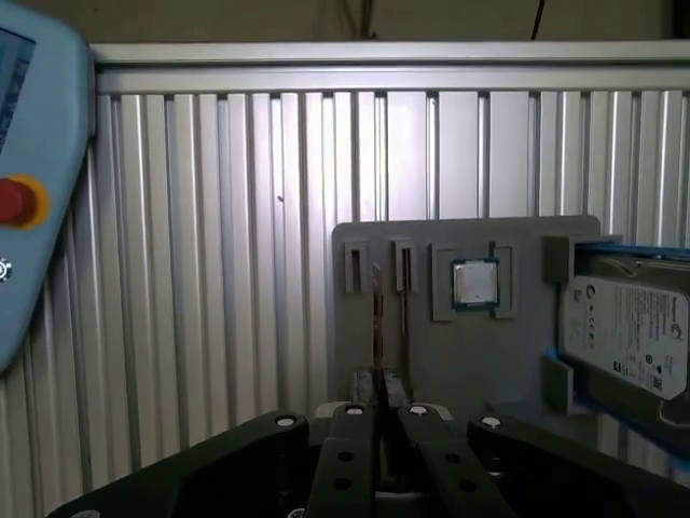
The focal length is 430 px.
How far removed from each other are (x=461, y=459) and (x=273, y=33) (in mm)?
1069

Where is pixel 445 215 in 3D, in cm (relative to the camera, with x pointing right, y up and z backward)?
(7.6, 3.7, -32.4)

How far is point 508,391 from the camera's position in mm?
327

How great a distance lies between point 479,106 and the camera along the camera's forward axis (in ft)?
1.049

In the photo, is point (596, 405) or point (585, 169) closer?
point (596, 405)

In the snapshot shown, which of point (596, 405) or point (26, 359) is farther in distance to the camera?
point (26, 359)

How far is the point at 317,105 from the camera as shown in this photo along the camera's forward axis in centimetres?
31.7

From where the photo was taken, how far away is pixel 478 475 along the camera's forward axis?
8.5 cm

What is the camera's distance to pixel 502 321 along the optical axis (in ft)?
1.055

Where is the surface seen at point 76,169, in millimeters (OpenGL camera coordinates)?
(-186, 65, -290)

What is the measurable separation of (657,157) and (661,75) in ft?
0.200

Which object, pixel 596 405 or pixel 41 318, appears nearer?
pixel 596 405

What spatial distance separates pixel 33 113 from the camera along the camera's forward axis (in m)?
0.281

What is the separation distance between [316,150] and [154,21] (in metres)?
0.897

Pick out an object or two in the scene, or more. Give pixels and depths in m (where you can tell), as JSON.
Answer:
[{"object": "square processor", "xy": [474, 283], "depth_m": 0.309}, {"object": "ram", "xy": [377, 325]}, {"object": "red button", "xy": [13, 201], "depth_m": 0.266}, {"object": "hard drive", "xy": [625, 336], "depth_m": 0.246}, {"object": "ribbed metal table", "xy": [217, 271], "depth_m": 0.325}, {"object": "pale blue pendant", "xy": [32, 162], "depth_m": 0.282}]

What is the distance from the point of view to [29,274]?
28.9 cm

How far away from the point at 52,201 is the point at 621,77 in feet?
1.378

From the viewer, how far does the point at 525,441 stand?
10.4 cm
